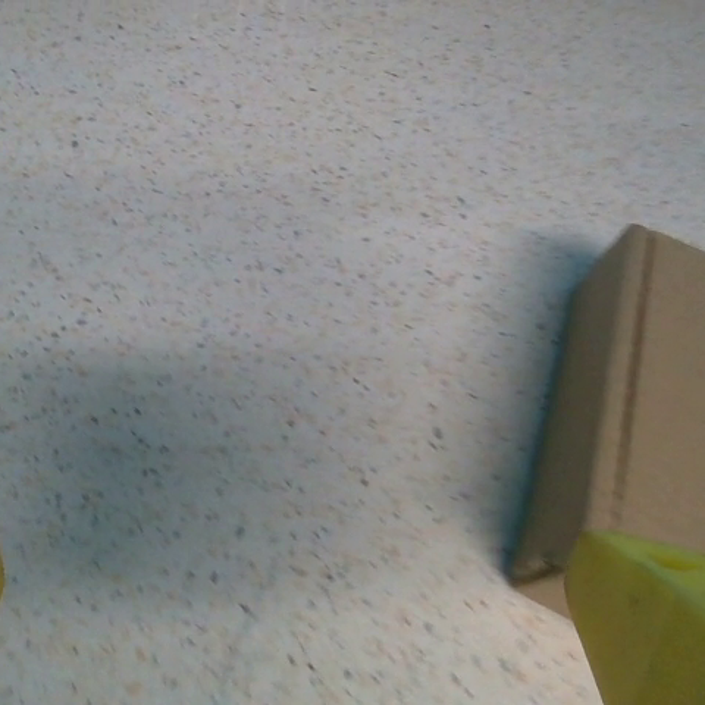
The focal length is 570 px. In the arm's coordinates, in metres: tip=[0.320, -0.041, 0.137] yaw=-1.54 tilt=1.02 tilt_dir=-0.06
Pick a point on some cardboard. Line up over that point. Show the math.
Cardboard: at (641, 458)
Spot straight below the gripper: (227, 629)
Gap right in the picture ≈ 0.138 m
Gap up in the picture ≈ 0.053 m
Picture right, in the arm's axes = (cos(yaw), sin(yaw)) = (cos(-1.54), sin(-1.54)) = (0.031, -1.000)
Picture up, in the arm's axes = (-sin(yaw), cos(yaw)) = (1.000, 0.031)
Move = gap right * picture right + gap up * picture up = 0.138 * (0.031, -1.000) + 0.053 * (1.000, 0.031) = (0.057, -0.136) m
Goal = tip + move = (0.320, -0.041) + (0.057, -0.136) = (0.377, -0.177) m
Distance to move = sqrt(0.057^2 + (-0.136)^2) = 0.147 m
Lined up already (within 0.02 m)? 0.147 >= 0.02, so no
